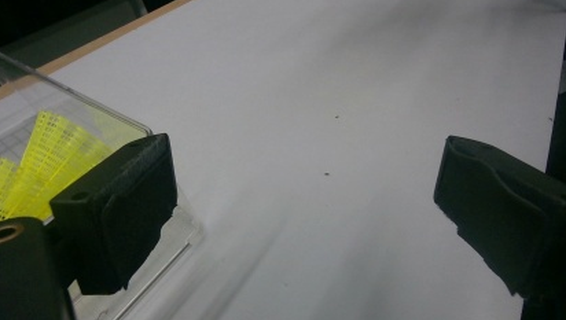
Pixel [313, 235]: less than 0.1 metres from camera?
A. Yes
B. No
B. No
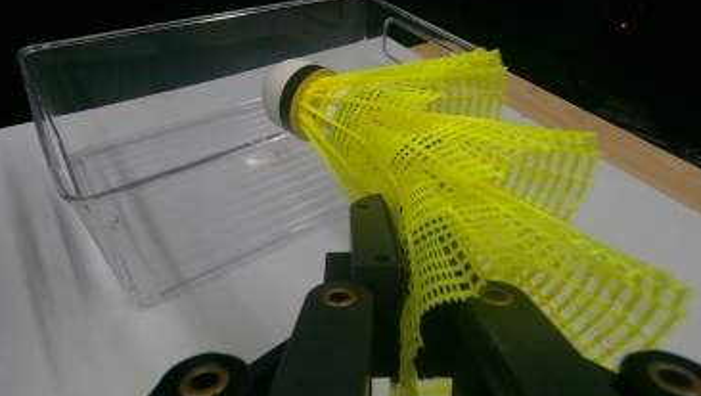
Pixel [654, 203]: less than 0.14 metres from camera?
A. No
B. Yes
A. No
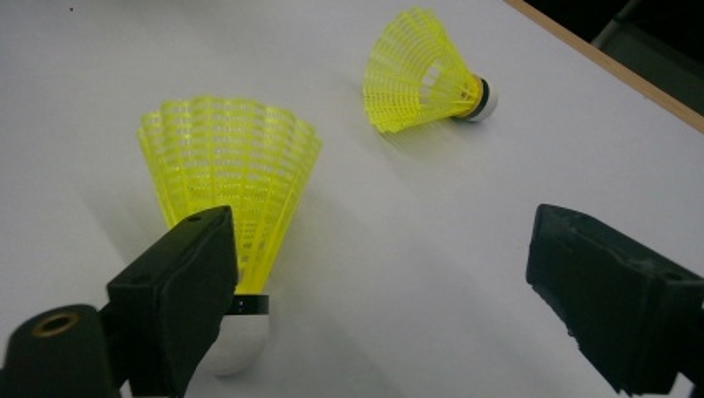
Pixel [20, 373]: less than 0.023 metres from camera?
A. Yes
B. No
B. No
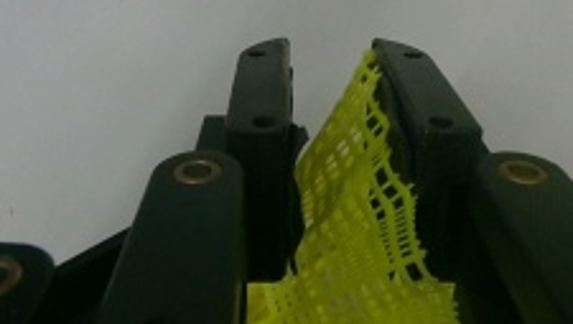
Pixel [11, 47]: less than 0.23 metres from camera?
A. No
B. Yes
B. Yes
